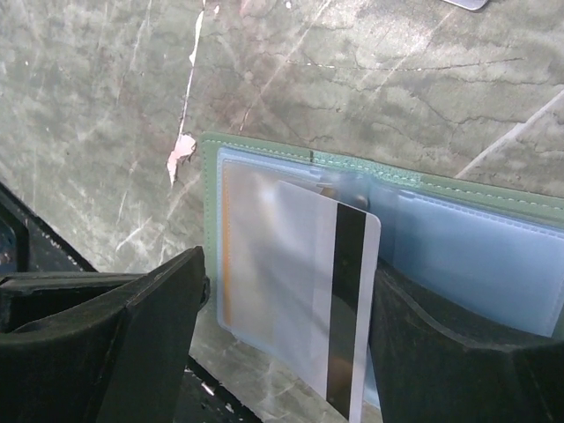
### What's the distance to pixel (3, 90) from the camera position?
29.1 centimetres, roughly.

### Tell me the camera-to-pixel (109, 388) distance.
Depth: 7.7 centimetres.

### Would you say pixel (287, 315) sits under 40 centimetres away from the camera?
yep

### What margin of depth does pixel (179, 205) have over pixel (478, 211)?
Depth difference is 8.8 centimetres.

